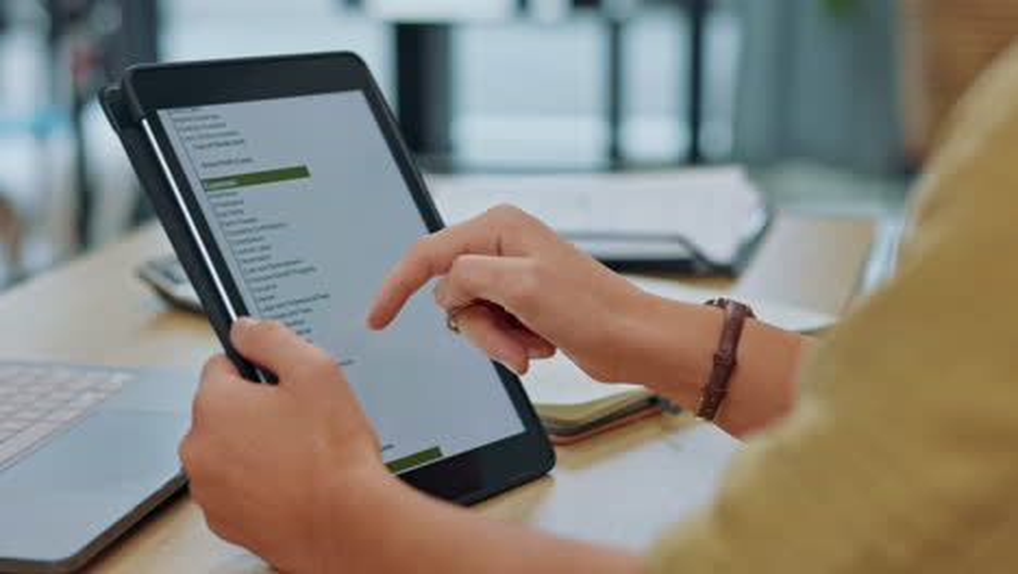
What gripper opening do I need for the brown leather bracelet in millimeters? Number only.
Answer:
11
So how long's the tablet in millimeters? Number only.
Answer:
265
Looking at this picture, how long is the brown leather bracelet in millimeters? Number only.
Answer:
60
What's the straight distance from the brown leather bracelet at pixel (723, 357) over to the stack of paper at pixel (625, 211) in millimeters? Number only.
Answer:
531
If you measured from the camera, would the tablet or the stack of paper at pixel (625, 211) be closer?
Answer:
tablet
